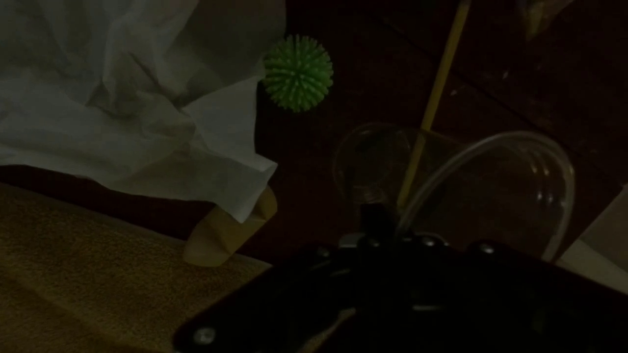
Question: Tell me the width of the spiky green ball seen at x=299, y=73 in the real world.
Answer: 4 cm

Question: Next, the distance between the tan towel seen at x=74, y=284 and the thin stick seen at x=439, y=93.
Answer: 27 cm

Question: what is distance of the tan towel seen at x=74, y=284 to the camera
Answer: 23 cm

